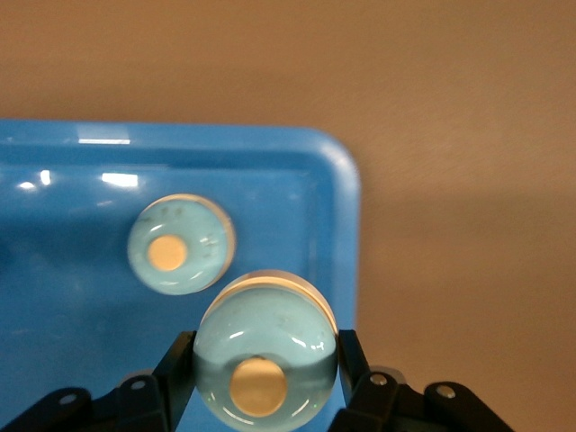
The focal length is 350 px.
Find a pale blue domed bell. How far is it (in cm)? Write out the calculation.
Position in the image: (266, 355)
Edge pixels: (193, 351), (336, 351)
Apparent size = 336 - 193 = 143 px
Real size ≈ 5.4 cm
Depth = focal length * real size / apparent size = 350 * 5.4 / 143 = 13.2 cm
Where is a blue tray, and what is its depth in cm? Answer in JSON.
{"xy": [83, 324], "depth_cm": 23.5}
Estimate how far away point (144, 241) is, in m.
0.199
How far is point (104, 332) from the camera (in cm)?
23.6
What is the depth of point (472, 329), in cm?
24.9
